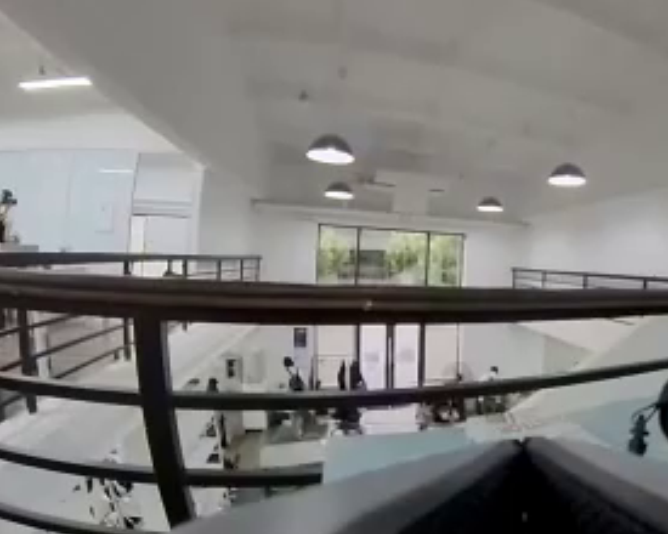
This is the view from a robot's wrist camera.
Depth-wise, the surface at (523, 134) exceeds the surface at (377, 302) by 4.09 m.
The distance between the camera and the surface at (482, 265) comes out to 6.10 m.
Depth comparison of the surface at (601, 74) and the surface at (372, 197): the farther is the surface at (372, 197).
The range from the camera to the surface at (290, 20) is 3.62 m.
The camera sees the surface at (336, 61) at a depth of 4.14 m.
